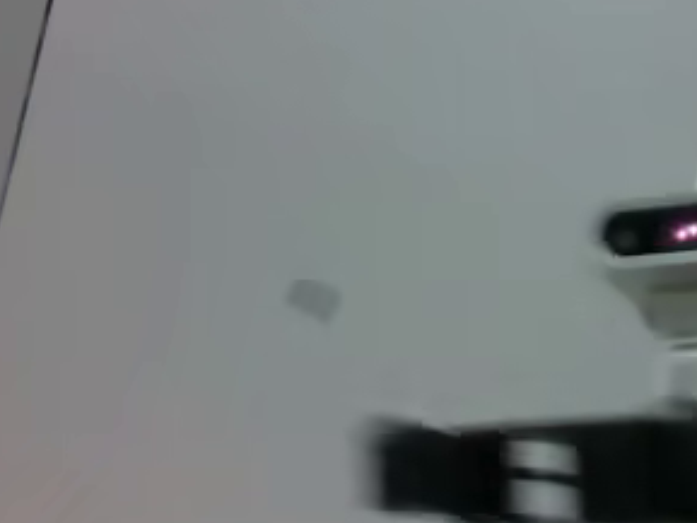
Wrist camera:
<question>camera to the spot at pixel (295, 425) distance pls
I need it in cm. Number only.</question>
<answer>85.9</answer>
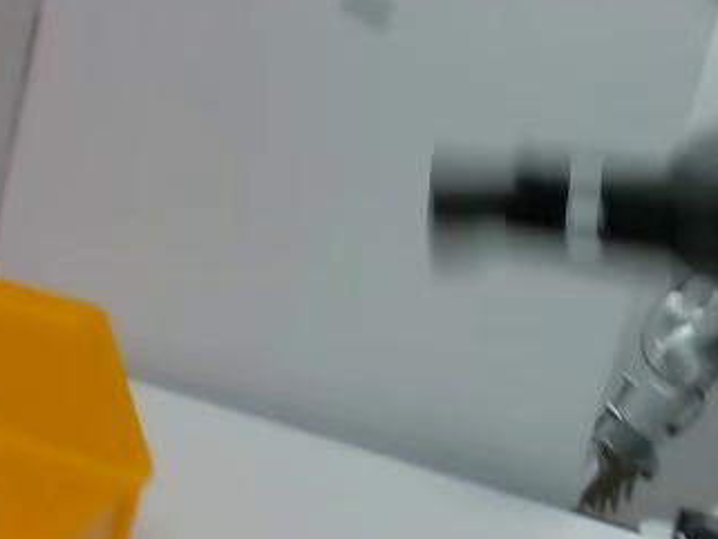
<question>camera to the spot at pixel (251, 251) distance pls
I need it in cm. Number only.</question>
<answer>85.2</answer>
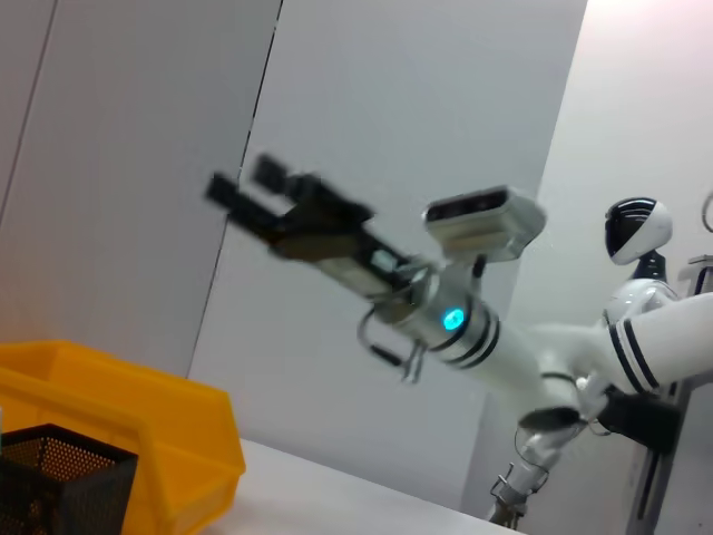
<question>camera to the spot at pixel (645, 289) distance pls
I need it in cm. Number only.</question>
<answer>189.3</answer>
